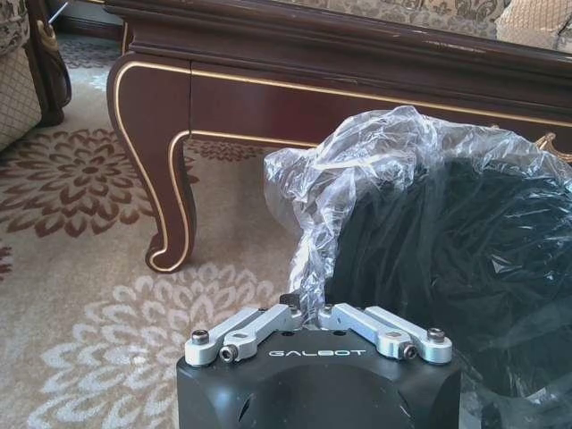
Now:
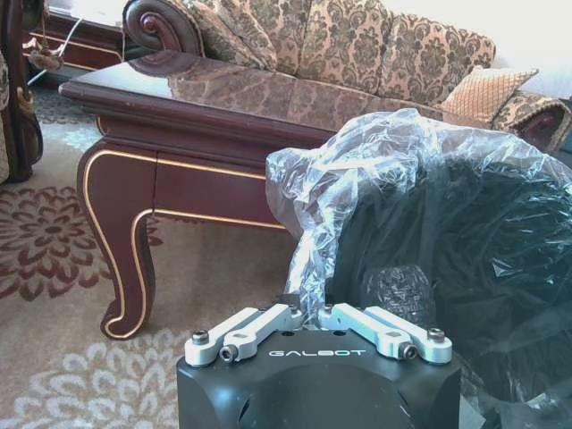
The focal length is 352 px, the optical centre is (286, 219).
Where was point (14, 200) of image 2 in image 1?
[50, 143]
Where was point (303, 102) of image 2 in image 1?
[348, 5]
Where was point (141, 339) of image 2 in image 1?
[186, 272]
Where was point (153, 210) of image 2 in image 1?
[190, 132]
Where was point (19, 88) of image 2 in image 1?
[39, 22]
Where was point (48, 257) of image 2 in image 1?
[88, 196]
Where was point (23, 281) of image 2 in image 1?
[67, 219]
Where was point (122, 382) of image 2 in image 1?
[172, 312]
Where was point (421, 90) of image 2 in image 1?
[471, 7]
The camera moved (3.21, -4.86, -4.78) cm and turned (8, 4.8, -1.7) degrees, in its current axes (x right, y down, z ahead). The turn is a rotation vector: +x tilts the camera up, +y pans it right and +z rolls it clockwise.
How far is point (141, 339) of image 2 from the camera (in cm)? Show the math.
Same point in image 1: (186, 272)
Lens distortion: small
With the camera's turn undone = (186, 272) rotated by (-8, -4.8, 1.7) degrees = (147, 322)
Shift in y = 322 - 339 = -17 px
Pixels from centre = 322 - 219 = 103 px
Depth = (focal length × move down - pixels from centre × move ahead) / shift = (352 × (-4.86) - 103 × (-4.78)) / (-17) = (-1710.72 - (-492.34)) / (-17) = -1218.38 / (-17) = 71.7 cm
